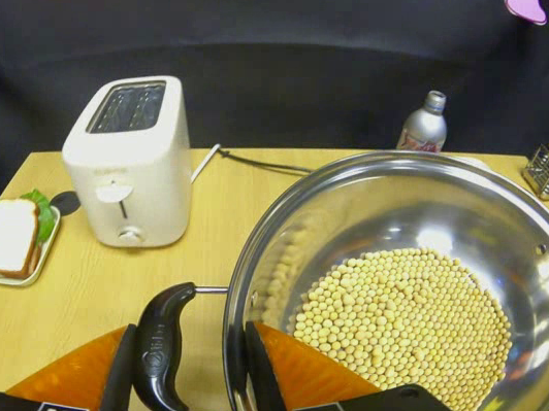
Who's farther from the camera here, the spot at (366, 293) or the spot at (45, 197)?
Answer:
spot at (45, 197)
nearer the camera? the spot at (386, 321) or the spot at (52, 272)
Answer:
spot at (386, 321)
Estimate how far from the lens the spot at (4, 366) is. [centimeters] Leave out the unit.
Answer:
22.1
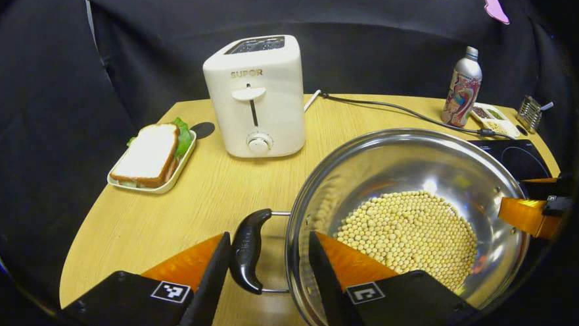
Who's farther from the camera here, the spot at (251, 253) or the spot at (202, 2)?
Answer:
spot at (202, 2)
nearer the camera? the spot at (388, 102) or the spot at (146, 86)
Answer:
spot at (388, 102)
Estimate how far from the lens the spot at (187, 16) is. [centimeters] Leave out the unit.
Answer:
34.3
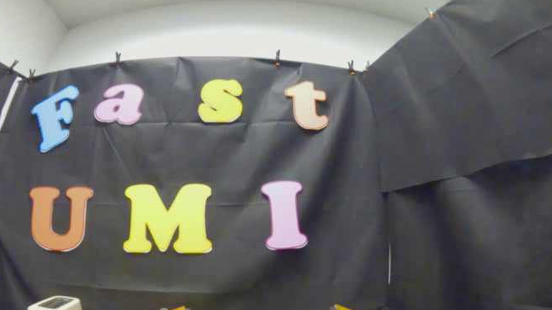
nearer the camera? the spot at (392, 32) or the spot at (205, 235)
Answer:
spot at (205, 235)
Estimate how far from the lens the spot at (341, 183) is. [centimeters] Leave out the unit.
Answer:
109.0
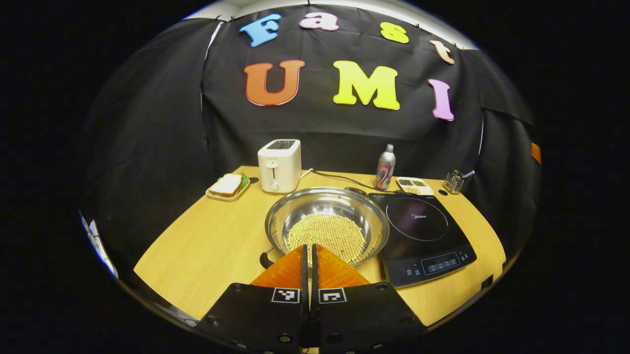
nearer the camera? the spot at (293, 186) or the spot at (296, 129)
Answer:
spot at (293, 186)
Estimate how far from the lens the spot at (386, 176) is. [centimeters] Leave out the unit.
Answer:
52.2
